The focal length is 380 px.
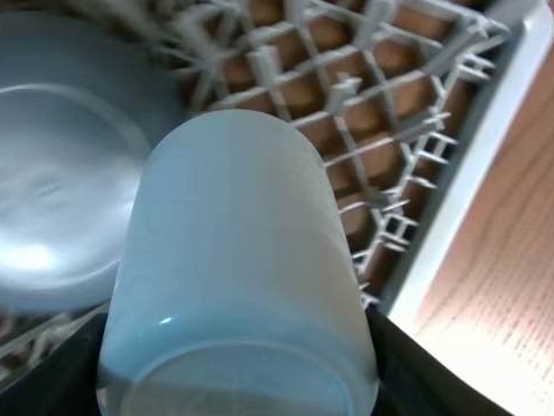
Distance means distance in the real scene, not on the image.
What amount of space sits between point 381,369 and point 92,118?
195 mm

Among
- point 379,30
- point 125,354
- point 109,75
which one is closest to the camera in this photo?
point 125,354

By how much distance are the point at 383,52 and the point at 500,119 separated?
95mm

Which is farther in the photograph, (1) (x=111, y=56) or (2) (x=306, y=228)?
(1) (x=111, y=56)

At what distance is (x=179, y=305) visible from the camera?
0.067 metres

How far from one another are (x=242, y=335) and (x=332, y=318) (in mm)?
18

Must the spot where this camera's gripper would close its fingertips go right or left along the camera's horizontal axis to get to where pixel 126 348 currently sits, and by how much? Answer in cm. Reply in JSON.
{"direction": "left", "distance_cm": 1.9}

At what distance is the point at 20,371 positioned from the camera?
328 mm

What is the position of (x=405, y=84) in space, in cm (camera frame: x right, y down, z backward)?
(9.5, -9.2, -28.9)

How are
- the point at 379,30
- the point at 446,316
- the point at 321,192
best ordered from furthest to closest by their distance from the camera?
the point at 446,316, the point at 379,30, the point at 321,192

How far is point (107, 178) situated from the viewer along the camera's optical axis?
21.8 cm

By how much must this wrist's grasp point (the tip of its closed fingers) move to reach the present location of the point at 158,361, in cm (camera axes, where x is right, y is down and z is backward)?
(-1.2, -0.6, 2.8)

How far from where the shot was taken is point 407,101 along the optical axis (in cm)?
29.1

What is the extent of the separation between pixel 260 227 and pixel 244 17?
0.255 metres

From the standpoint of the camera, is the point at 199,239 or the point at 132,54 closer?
the point at 199,239

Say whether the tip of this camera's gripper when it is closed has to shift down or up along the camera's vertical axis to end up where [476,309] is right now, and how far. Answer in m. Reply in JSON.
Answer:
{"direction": "down", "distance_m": 0.047}

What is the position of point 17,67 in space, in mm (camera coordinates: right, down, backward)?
(-139, -75, -187)

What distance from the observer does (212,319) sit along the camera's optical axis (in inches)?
2.57

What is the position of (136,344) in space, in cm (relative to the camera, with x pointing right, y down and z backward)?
(-2.6, 2.5, -6.7)

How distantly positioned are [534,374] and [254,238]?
1.117ft

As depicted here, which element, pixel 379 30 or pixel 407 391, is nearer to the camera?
pixel 407 391

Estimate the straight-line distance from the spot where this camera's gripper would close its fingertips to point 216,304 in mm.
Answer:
33

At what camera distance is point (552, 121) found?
0.996ft

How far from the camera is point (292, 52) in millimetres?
288

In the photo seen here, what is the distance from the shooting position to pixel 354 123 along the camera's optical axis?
29.3 cm

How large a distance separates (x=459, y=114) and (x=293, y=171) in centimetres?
23.7

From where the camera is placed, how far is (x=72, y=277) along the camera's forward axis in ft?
0.756
